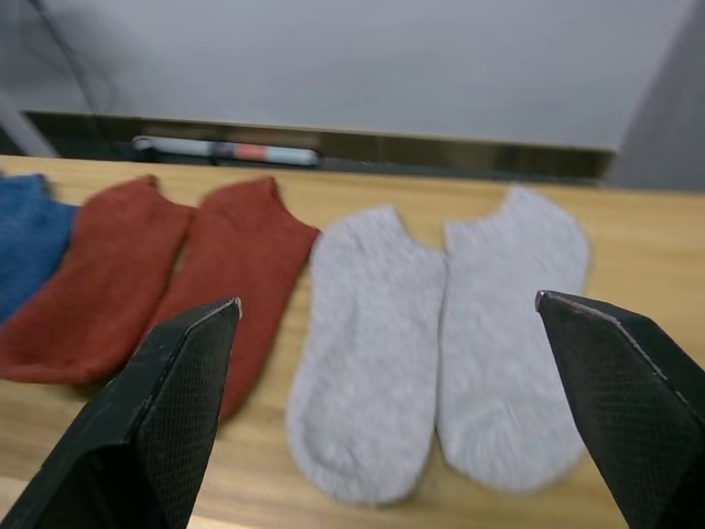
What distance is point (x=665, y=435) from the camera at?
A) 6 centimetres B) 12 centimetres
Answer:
A
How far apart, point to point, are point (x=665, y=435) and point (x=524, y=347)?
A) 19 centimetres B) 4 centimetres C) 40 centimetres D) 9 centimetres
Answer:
A
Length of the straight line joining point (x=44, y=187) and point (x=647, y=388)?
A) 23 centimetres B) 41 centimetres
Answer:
B
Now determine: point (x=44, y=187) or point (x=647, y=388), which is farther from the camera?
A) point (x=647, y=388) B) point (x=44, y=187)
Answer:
B
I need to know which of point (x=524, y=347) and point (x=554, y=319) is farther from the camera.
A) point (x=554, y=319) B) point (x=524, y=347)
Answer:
B
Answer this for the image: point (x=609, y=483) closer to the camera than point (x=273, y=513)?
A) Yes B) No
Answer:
A
